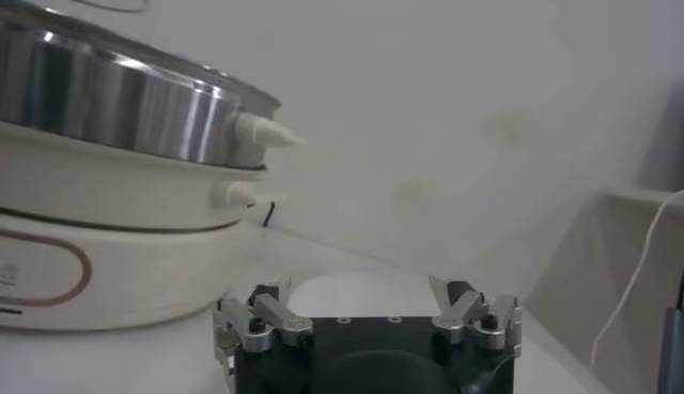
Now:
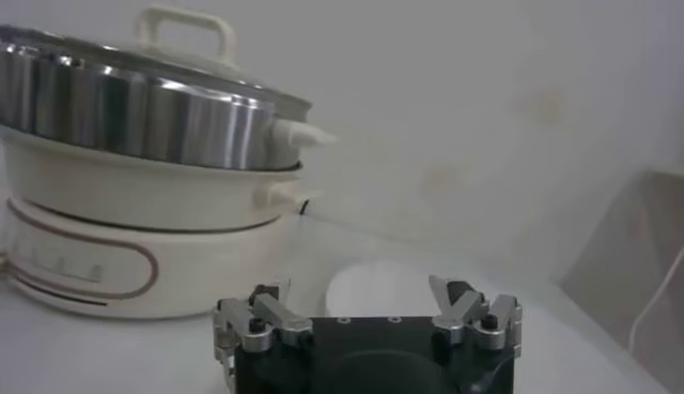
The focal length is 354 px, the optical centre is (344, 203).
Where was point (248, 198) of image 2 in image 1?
[205, 197]
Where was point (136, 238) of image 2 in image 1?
[66, 234]
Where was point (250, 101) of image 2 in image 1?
[214, 89]
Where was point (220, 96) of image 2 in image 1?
[181, 80]
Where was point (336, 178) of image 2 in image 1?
[302, 192]
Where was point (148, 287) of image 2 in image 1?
[76, 292]
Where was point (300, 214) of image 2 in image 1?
[262, 226]
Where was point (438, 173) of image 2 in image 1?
[406, 192]
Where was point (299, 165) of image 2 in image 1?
[264, 167]
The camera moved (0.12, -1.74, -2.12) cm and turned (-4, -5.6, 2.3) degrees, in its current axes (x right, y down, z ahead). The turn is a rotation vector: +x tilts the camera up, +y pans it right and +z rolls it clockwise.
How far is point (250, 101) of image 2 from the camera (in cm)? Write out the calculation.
In image 1: (214, 89)
Lens distortion: small
Corrected for the turn = (214, 89) rotated by (4, 5.6, -2.3) degrees = (245, 70)
Shift in y = 70 - 101 = -31 px
Pixels from centre = 70 - 203 = -133 px
Depth = (focal length * move down - pixels from centre * move ahead) / shift = (354 * (-1.74) - (-133) * (-2.12)) / (-31) = (-615.96 - 281.96) / (-31) = -897.92 / (-31) = 29.0 cm
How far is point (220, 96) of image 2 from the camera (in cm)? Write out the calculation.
In image 1: (181, 80)
Lens distortion: small
Corrected for the turn = (181, 80) rotated by (4, 5.6, -2.3) degrees = (213, 63)
Shift in y = 63 - 96 = -33 px
Pixels from centre = 63 - 203 = -140 px
Depth = (focal length * move down - pixels from centre * move ahead) / shift = (354 * (-1.74) - (-140) * (-2.12)) / (-33) = (-615.96 - 296.8) / (-33) = -912.76 / (-33) = 27.7 cm
